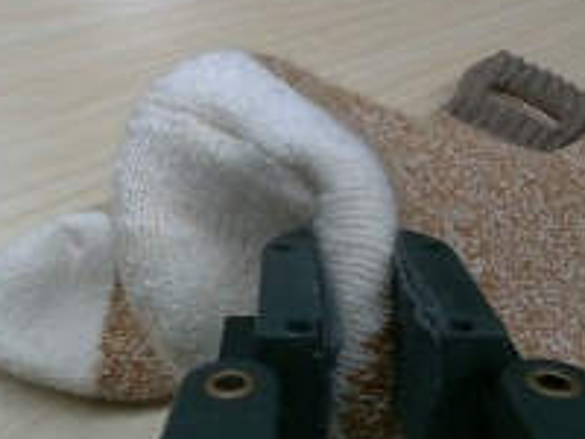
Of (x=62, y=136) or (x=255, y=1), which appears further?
(x=255, y=1)

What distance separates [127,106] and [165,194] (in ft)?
0.687

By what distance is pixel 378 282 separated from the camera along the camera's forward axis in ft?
0.321

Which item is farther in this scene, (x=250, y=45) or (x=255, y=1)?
(x=255, y=1)

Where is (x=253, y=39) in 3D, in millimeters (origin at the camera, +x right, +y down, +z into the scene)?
(-23, -107, 382)

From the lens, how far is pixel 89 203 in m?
0.266

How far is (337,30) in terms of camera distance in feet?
1.338

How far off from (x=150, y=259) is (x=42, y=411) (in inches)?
4.39

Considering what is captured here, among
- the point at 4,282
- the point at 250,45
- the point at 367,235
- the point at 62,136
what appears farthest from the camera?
the point at 250,45

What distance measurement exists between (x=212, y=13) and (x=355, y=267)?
1.090 ft

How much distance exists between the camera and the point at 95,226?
8.71 inches

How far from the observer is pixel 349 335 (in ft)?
0.315

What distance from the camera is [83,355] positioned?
0.203m

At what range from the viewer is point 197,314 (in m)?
0.116

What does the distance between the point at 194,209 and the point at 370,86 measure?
0.872ft

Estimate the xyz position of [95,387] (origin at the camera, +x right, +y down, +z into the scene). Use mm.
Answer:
(-62, 53, 199)

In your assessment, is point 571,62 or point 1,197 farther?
point 571,62

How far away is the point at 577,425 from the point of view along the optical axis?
62 mm

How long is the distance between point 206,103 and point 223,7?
0.303m

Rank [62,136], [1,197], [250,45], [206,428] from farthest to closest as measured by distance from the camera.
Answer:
1. [250,45]
2. [62,136]
3. [1,197]
4. [206,428]

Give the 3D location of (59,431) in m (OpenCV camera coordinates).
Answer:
(-0.072, 0.066, 0.195)

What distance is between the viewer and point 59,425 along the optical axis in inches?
7.74

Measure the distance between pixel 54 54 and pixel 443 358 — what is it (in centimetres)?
31.6
